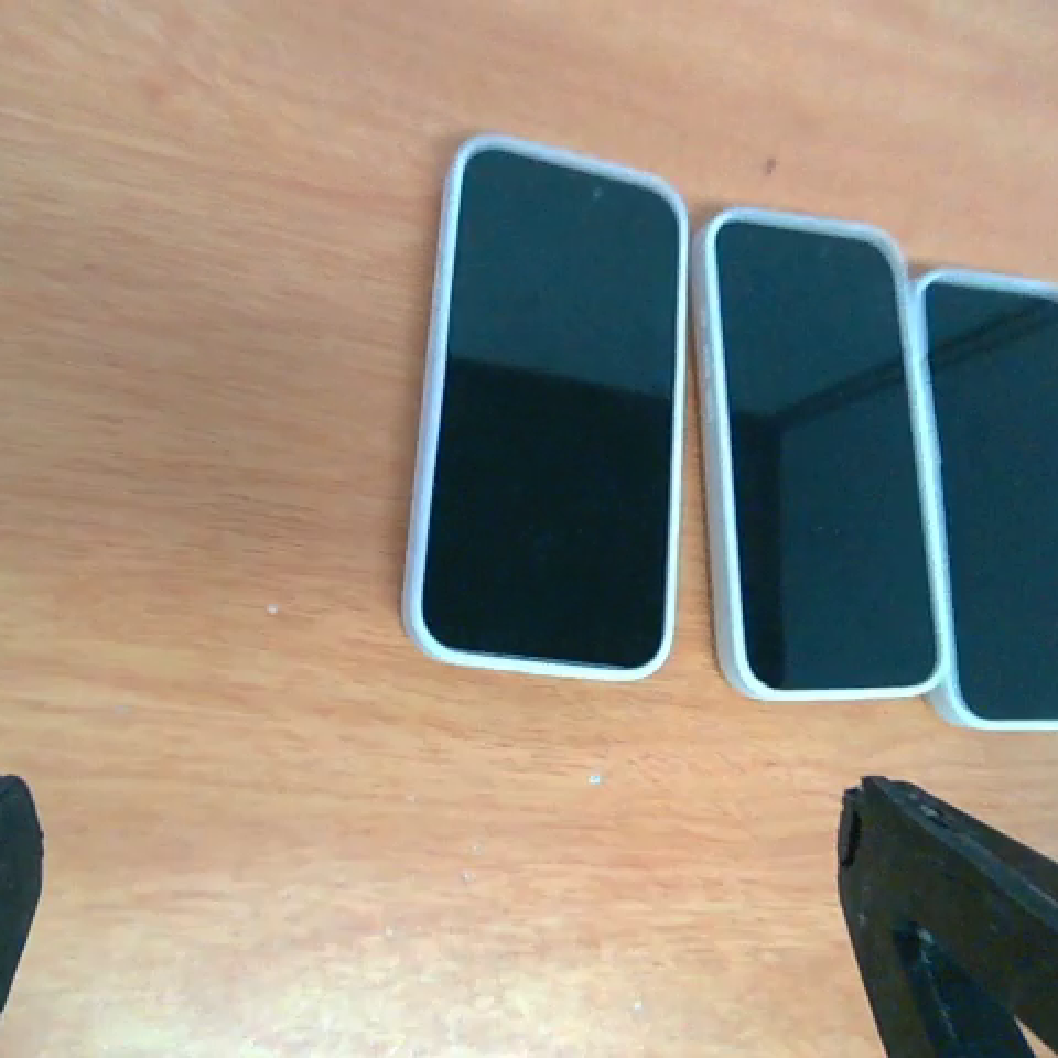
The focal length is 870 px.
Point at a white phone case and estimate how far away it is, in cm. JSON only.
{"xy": [413, 618], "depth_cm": 22.0}
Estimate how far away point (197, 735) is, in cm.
21.0
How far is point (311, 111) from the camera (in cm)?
24.6
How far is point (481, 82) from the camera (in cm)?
26.3
